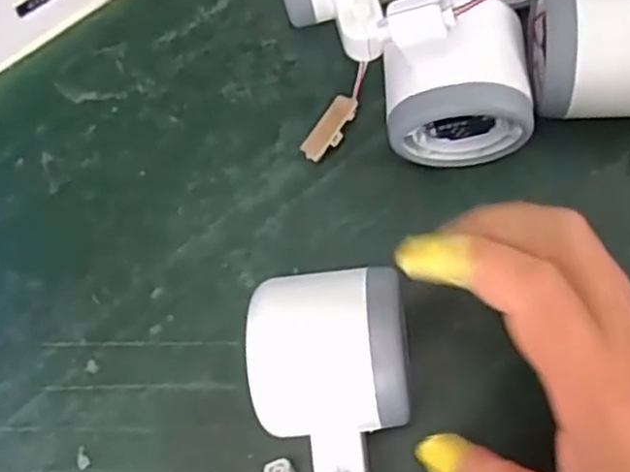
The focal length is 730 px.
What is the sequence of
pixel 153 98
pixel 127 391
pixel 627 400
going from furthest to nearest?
pixel 153 98, pixel 127 391, pixel 627 400

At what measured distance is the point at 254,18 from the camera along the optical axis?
0.356 meters

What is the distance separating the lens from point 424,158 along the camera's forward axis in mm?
315

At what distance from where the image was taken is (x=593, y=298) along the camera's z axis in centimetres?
21.5

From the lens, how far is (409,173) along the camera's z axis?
1.061ft

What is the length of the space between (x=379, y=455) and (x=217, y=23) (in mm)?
212

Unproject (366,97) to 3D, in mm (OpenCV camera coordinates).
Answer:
(24, -62, 326)

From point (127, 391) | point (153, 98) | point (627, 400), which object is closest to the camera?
point (627, 400)

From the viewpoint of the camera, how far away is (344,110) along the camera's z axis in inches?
12.87

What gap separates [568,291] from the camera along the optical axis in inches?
8.39

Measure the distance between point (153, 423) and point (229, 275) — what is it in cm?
6.7

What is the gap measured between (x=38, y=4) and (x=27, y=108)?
0.178 feet

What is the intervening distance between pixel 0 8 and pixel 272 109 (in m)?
0.141

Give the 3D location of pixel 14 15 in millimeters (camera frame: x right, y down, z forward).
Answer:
(-141, -106, 370)

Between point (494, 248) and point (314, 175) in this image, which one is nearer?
point (494, 248)

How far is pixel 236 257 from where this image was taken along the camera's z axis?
323 mm

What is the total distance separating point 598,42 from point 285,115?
14.4 cm

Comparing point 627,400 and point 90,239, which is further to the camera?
point 90,239

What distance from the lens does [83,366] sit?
0.321 meters

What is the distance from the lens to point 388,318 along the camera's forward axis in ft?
0.822

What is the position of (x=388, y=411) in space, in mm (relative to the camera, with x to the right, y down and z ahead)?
(26, 61, 253)

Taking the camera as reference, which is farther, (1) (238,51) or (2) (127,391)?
(1) (238,51)

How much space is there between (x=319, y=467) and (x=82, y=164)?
177 millimetres
